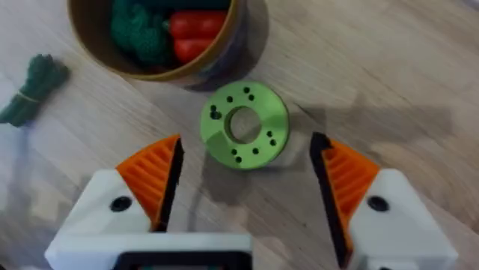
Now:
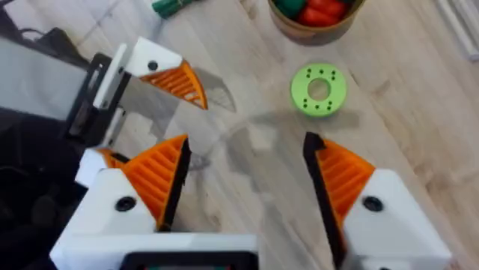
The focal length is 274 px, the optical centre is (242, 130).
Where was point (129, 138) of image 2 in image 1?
out of view
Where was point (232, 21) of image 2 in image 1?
[107, 96]
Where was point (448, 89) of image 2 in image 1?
[468, 70]
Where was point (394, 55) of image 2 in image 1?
[353, 52]
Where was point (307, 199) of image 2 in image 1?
out of view
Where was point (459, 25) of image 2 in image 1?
out of view
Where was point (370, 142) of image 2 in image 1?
hidden
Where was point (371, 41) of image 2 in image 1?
[308, 46]
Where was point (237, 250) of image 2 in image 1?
on the gripper
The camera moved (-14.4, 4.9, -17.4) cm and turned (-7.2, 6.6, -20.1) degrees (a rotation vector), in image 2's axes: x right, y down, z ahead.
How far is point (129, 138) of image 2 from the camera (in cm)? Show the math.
Same point in image 1: out of view, so can't triangulate
Depth ≈ 49.9 cm
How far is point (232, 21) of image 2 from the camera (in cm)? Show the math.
Same point in image 1: (107, 96)
Lens distortion: small
Corrected for the turn = (107, 96) rotated by (7.2, -6.6, 20.1) degrees = (89, 2)
Parallax in x = 89 − 232 = -143 px
Pixels from centre = 89 − 242 = -153 px
Depth = (focal length × move right − pixels from centre × move ahead) ÷ parallax = (274 × (-14.4) − (-153) × (-17.4)) ÷ (-143) = (-3945.6 − 2662.2) ÷ (-143) = -6607.8 ÷ (-143) = 46.2 cm
